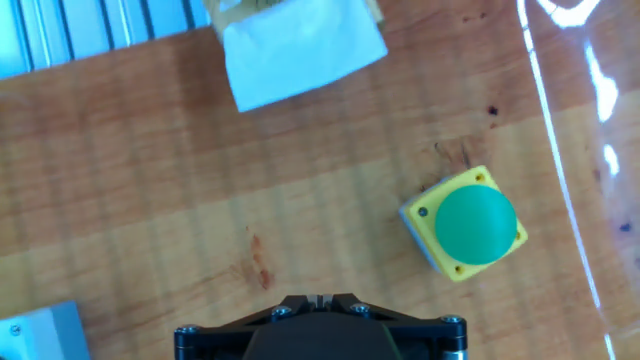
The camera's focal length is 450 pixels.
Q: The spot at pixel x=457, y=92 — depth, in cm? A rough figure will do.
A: About 45cm
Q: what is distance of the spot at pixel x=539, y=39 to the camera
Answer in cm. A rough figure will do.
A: About 46cm
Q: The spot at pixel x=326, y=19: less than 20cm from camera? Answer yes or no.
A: No
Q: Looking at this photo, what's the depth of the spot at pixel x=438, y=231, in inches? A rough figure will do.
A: About 14in
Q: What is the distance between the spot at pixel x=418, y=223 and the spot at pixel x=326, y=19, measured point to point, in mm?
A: About 191mm
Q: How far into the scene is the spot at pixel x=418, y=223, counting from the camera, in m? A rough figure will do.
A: About 0.36m
